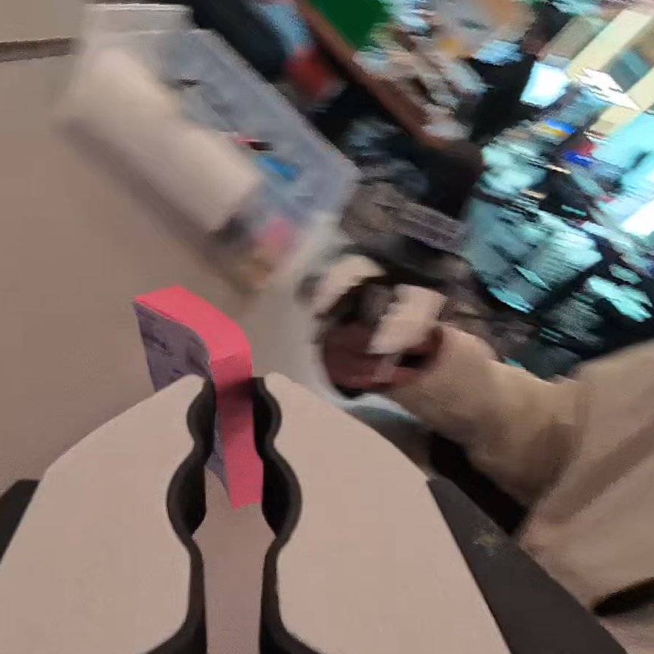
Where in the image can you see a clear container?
(223, 146)

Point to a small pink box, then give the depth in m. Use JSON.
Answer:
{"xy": [207, 331], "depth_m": 0.137}

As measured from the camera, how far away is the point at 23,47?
645mm

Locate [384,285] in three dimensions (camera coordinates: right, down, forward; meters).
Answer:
(0.040, -0.026, 0.474)

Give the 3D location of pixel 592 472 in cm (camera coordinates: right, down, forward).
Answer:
(22.9, 13.4, 54.7)

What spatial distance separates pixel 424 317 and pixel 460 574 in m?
0.346

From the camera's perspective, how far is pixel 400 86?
186.0cm

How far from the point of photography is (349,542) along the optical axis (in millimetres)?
80

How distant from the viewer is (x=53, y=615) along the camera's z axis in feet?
0.209

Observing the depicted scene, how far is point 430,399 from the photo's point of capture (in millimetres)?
542

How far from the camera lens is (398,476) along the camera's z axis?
9.5cm

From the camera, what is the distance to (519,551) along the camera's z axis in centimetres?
8.3

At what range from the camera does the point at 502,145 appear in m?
4.694
